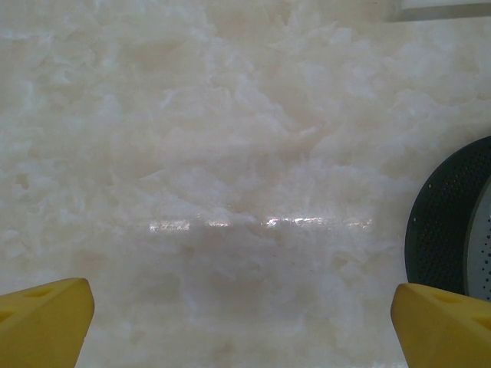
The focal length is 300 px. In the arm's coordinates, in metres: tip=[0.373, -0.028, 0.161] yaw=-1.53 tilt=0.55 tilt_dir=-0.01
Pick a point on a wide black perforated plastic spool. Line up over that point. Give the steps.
Wide black perforated plastic spool: at (449, 195)
Where the gripper would land: (237, 246)
Gap right in the picture ~ 0.166 m
Gap up in the picture ~ 0.040 m
Picture right, in the arm's axes = (cos(yaw), sin(yaw)) = (cos(-1.53), sin(-1.53)) = (0.041, -0.999)
Picture up, in the arm's axes = (-sin(yaw), cos(yaw)) = (0.999, 0.041)
Move = gap right * picture right + gap up * picture up = 0.166 * (0.041, -0.999) + 0.040 * (0.999, 0.041) = (0.047, -0.164) m
New position = tip + move = (0.373, -0.028) + (0.047, -0.164) = (0.420, -0.192) m
Distance to move = sqrt(0.047**2 + (-0.164)**2) = 0.171 m
Lined up before the move (within 0.02 m)? 0.171 >= 0.02, so no
